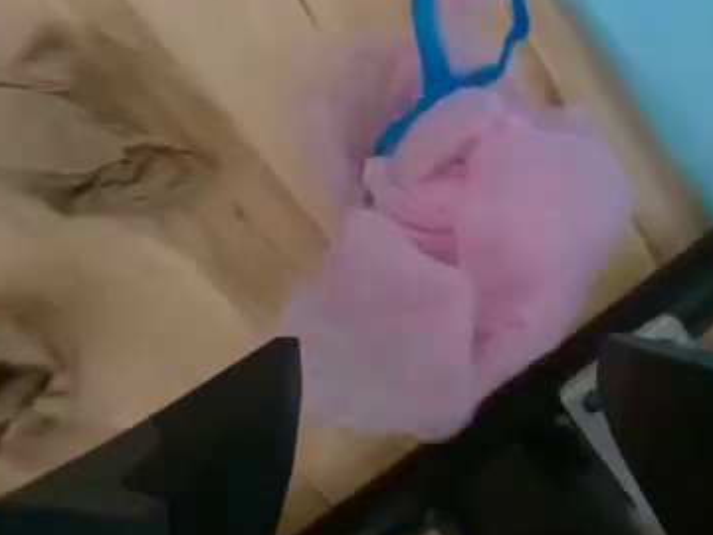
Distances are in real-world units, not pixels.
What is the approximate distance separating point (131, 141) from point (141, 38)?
30 mm

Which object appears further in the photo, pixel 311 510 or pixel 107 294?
pixel 311 510

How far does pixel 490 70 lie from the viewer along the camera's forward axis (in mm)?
201

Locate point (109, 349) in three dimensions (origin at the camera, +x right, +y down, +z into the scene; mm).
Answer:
(-81, 27, 216)

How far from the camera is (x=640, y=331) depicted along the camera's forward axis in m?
0.217

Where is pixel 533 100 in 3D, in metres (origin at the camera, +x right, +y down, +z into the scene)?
(0.058, -0.055, 0.206)

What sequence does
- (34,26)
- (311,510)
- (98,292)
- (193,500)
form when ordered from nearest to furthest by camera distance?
(193,500)
(34,26)
(98,292)
(311,510)

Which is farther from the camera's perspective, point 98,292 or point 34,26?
point 98,292

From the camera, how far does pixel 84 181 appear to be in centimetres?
19.1

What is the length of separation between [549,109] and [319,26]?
0.079 m

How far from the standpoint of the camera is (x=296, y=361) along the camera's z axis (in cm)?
10.1

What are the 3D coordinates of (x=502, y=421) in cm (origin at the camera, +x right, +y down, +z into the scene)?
(5.2, 5.4, 22.5)

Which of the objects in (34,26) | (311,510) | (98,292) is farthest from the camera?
(311,510)

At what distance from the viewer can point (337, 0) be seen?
18.7 cm

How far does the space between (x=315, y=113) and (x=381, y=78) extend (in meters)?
0.023

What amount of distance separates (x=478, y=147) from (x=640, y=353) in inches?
4.35

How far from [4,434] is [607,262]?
213mm

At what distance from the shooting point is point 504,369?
0.220m

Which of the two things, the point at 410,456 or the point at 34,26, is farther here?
the point at 410,456

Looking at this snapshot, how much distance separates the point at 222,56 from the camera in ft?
0.618

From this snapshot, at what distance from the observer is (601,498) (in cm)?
19.2

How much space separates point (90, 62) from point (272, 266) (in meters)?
0.081

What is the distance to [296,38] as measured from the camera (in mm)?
189
